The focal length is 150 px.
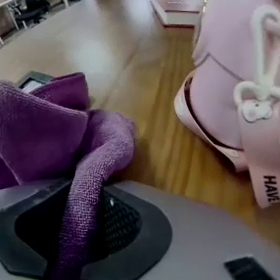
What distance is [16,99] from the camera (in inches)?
2.71

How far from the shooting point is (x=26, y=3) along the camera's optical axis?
1.216 meters

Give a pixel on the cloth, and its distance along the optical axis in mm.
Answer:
(52, 138), 89 mm

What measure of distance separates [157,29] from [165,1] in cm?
13.1

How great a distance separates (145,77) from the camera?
186mm

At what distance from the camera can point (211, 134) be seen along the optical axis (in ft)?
0.428

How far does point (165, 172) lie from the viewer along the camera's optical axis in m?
0.132

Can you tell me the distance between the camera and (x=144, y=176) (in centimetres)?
12.8

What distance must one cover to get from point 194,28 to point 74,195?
368 mm

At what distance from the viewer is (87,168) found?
8.9cm

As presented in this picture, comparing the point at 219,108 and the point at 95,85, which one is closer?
the point at 219,108

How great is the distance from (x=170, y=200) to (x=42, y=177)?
84mm

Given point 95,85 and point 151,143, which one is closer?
point 151,143

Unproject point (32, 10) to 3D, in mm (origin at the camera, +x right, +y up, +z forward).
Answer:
(-1607, 2103, 1330)

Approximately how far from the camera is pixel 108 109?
6.16 inches

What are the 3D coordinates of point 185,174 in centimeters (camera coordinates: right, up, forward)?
(3.8, -2.9, 13.2)

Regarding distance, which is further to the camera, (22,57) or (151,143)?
(22,57)

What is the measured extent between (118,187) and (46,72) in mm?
205
